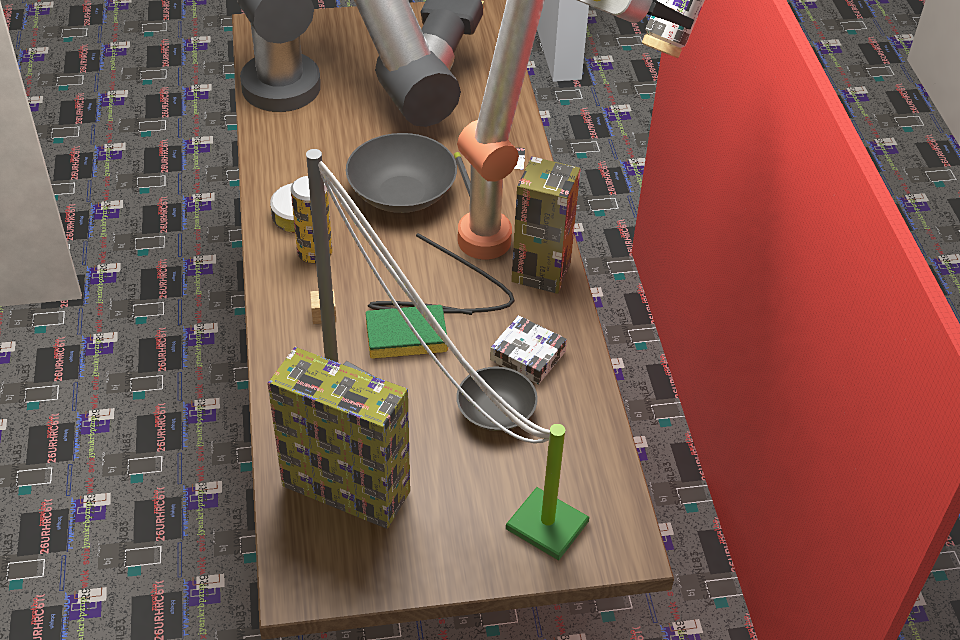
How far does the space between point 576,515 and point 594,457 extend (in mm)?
108

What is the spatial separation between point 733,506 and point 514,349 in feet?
2.620

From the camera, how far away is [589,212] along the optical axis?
3.159 meters

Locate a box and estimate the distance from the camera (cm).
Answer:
(544, 224), 188.6 cm

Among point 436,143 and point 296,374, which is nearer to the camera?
point 296,374

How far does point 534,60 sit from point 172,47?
0.963 m

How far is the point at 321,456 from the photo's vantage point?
5.370 ft

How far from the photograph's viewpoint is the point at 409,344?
1869 mm

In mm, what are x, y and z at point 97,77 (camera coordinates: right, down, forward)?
(-989, -627, 3464)

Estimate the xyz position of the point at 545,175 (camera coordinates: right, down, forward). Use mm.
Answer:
(91, -201, 1867)

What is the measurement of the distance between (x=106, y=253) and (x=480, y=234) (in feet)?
4.351

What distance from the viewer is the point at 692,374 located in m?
2.660

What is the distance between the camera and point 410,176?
214.0 cm

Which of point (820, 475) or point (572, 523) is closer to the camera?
point (572, 523)

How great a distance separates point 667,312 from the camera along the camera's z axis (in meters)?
2.805

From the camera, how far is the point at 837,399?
6.299 feet

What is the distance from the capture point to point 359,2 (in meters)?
2.107
